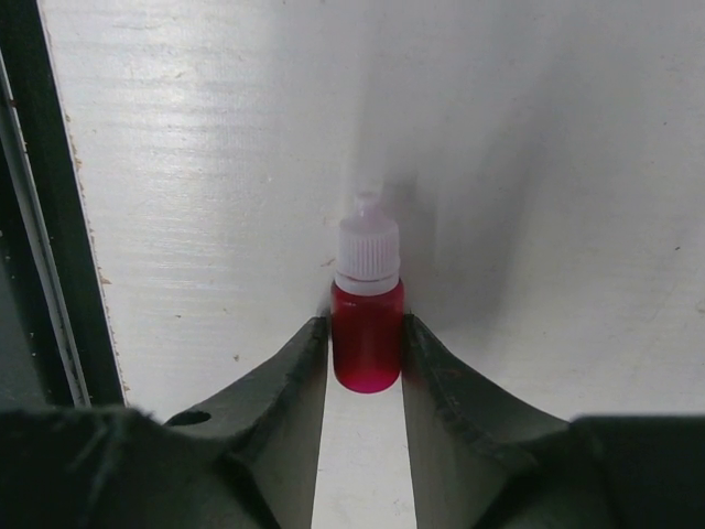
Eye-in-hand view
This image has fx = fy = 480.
Input: From where this photo was taken, how far away is the small red dropper bottle at [367, 336]?
A. 0.077 m
B. 0.131 m
C. 0.045 m
Output: B
Input: Tell me the distance from the camera to pixel [118, 198].
A. 0.214 m
B. 0.132 m
Output: B
Input: depth of pixel [381, 452]
A. 0.092 m
B. 0.360 m
C. 0.182 m
D. 0.710 m
Output: C
Input: Which sits in front relative to the camera, pixel [660, 111] or pixel [409, 496]?
A. pixel [409, 496]
B. pixel [660, 111]
Output: B
Input: The small red dropper bottle at [367, 336] from pixel [118, 198], distance?
A. 0.078 m
B. 0.160 m
Output: A
Input: Taking depth into account, what's the distance between pixel [660, 111] and pixel [166, 115]?
A. 0.122 m
B. 0.584 m
C. 0.267 m
Output: A
Input: Can you tell if pixel [629, 255] is more than 0.3 m away from the camera?
A. Yes
B. No
Output: B
Input: Which is nearer in depth, pixel [255, 294] or pixel [166, 115]?
A. pixel [255, 294]
B. pixel [166, 115]
Output: B
